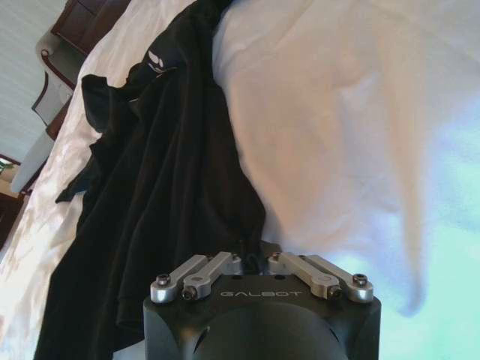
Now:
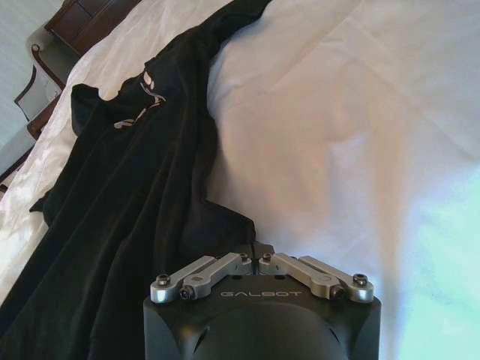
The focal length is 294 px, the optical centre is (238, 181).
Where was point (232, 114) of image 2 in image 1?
[239, 78]
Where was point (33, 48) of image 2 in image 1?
[42, 53]
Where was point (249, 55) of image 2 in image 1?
[250, 17]
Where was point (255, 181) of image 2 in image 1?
[266, 138]
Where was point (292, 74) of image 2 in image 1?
[296, 28]
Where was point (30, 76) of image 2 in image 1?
[43, 82]
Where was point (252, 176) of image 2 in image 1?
[263, 134]
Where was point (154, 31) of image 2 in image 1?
[155, 15]
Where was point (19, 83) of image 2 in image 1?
[33, 90]
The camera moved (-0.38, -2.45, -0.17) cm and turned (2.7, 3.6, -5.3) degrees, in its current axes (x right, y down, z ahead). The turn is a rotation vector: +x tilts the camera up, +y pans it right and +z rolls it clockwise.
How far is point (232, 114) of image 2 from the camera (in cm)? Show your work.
In image 1: (239, 78)
Lens distortion: small
Corrected for the turn = (239, 78) rotated by (-2.7, -3.6, 5.3) degrees = (229, 93)
Disparity in y = 93 - 114 = -21 px
Pixels from centre = 93 - 181 = -88 px
Depth = (focal length * move down - pixels from centre * move ahead) / disparity = (294 * (-2.45) - (-88) * (-0.17)) / (-21) = (-720.3 - 14.96) / (-21) = -735.26 / (-21) = 35.0 cm
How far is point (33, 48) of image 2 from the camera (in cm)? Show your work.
In image 1: (42, 53)
Lens distortion: small
Corrected for the turn = (42, 53) rotated by (-2.7, -3.6, 5.3) degrees = (31, 45)
Disparity in y = 45 - 48 = -3 px, too small to triangulate
Estimated depth ≈ 255.2 cm
